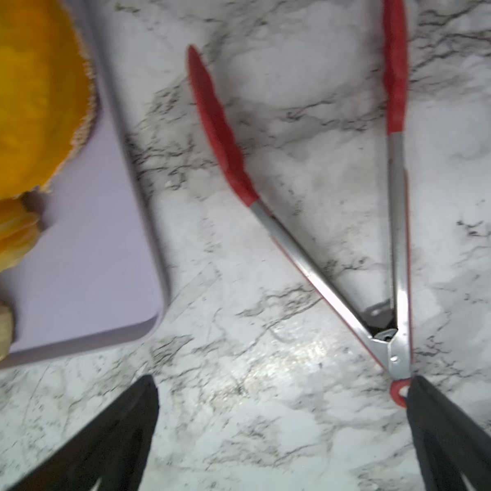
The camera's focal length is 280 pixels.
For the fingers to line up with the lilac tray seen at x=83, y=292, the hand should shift 0.16 metres left.
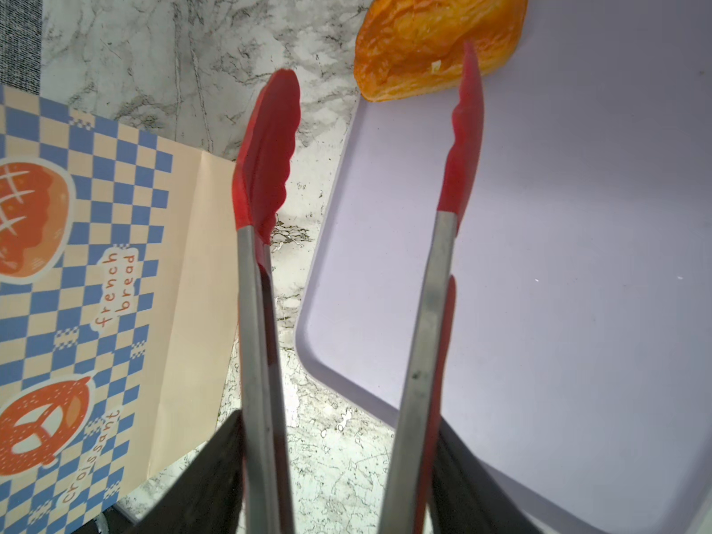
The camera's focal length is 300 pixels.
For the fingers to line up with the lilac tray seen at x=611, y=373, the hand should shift 0.17 metres right.
